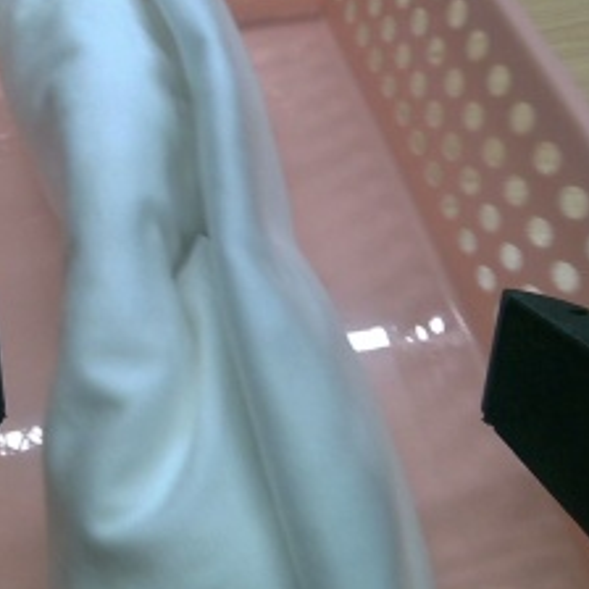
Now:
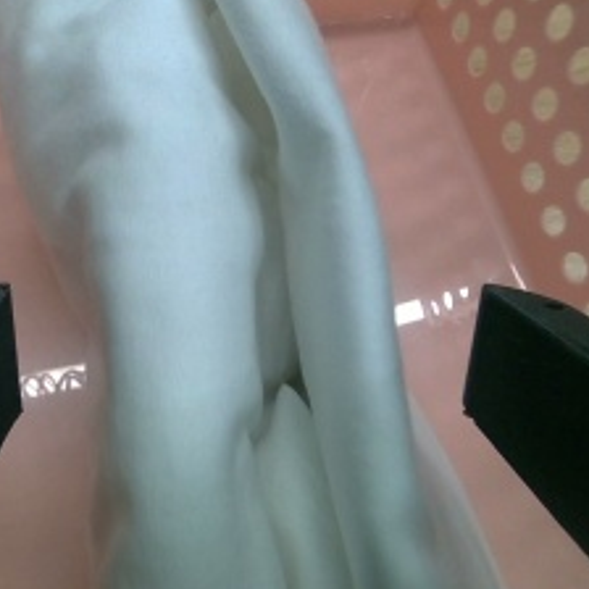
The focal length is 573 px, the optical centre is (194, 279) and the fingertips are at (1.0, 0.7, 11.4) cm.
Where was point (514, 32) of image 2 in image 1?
[382, 9]
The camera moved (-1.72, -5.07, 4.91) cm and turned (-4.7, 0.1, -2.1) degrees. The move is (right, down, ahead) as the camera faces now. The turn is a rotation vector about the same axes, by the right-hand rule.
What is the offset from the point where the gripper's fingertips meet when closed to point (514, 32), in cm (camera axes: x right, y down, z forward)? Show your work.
Match in image 1: (382, 9)
Lens distortion: small
Without the rotation = (382, 9) rotated by (4.7, -0.1, 2.1) degrees = (400, -43)
Parallax in x = 400 - 514 = -114 px
Pixels from centre = 400 - 194 = 206 px
Depth = (focal length · move right - pixels from centre · move ahead) / parallax = (573 · (-1.72) - 206 · 4.91) / (-114) = (-985.56 - 1011.46) / (-114) = -1997.02 / (-114) = 17.5 cm
Right of the camera = (x - centre x) · depth / focal length = (514 - 194) · 17.5 / 573 = 9.8 cm
Down from the camera = (y - centre y) · depth / focal length = (32 - 279) · 17.5 / 573 = -7.5 cm
Offset = (right, down, depth) - fingertips = (9.8, -7.5, 17.5) - (1.0, 0.7, 11.4) = (8.8, -8.2, 6.1) cm
Between the fingers? no
